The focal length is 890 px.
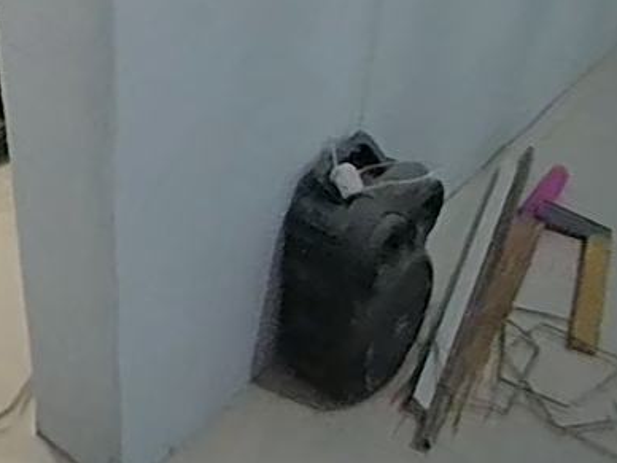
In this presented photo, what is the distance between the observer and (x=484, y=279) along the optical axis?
1331 millimetres

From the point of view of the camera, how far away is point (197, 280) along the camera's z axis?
3.446 ft

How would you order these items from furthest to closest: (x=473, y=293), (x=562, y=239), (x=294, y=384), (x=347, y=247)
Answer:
1. (x=562, y=239)
2. (x=473, y=293)
3. (x=294, y=384)
4. (x=347, y=247)

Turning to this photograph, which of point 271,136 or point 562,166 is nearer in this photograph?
point 271,136

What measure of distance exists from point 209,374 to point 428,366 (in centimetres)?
30.1

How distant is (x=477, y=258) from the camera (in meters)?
1.336

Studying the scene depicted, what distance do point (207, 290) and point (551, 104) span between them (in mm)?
905

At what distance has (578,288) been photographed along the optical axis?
1.345 meters

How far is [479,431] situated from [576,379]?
6.19 inches

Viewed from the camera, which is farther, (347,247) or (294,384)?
(294,384)

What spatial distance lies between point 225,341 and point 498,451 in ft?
1.154

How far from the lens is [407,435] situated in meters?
1.092

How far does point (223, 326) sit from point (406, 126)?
1.736 feet

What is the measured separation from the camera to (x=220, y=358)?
1.052m

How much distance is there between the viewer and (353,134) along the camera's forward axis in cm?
105.2

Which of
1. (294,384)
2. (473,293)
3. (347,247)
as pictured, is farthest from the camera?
(473,293)

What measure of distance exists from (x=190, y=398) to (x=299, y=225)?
0.240 meters

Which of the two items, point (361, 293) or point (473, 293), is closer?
point (361, 293)

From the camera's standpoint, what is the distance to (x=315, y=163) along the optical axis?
103.7cm

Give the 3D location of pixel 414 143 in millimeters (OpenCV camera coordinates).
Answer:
(163, -136, 1406)

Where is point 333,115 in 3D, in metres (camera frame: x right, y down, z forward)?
(0.028, -0.132, 1.028)

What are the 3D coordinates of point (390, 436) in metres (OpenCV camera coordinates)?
(0.100, 0.251, 1.100)

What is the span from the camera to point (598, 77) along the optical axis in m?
1.686
